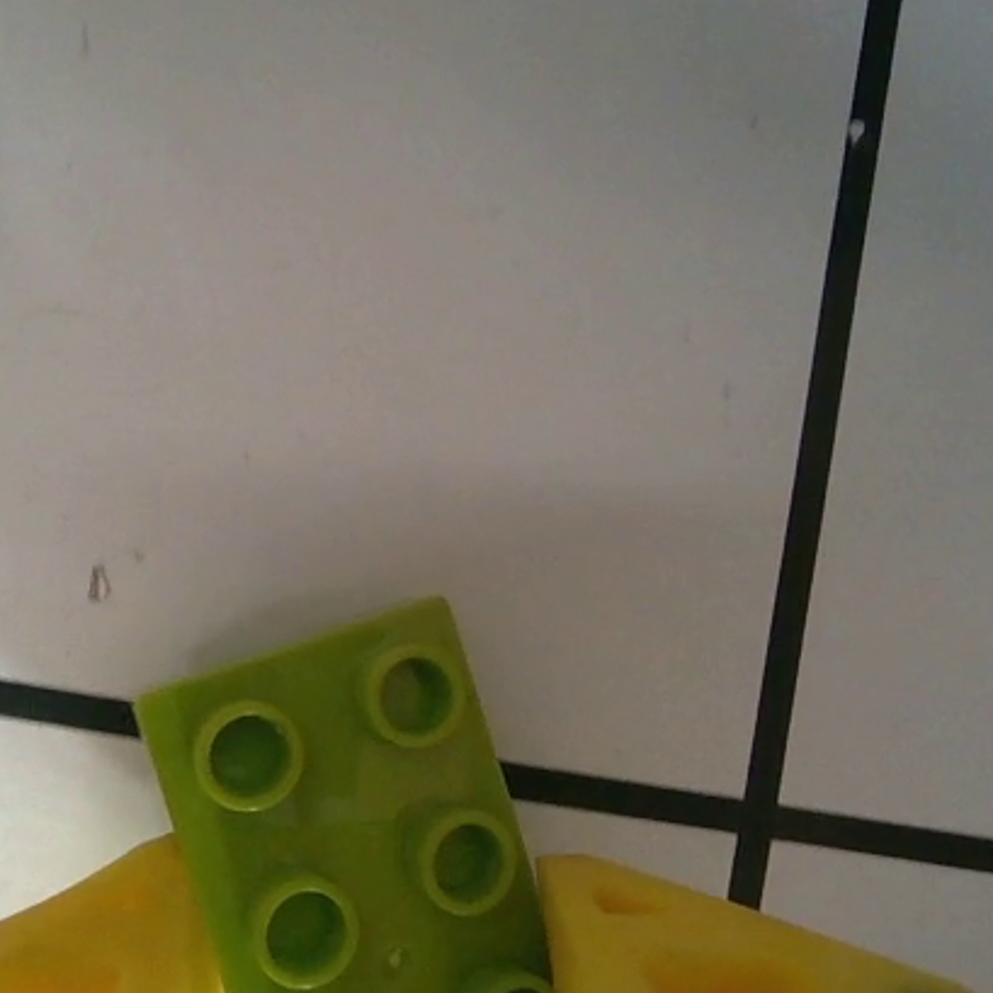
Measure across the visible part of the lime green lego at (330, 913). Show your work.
True span ≈ 2.7 cm
Endpoints: (217, 951), (524, 851)
Apparent span = √((524 − 217)² + (951 − 851)²) = 323 px
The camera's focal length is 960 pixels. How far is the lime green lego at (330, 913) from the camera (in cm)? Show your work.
Depth = focal length × true span ÷ apparent span = 960 × 2.7 ÷ 323 = 8.0 cm
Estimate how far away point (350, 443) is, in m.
0.103
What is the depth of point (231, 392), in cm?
10.2
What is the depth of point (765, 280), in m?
0.106
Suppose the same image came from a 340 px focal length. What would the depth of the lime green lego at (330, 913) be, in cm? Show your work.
Depth = focal length × true span ÷ apparent span = 340 × 2.7 ÷ 323 = 2.8 cm
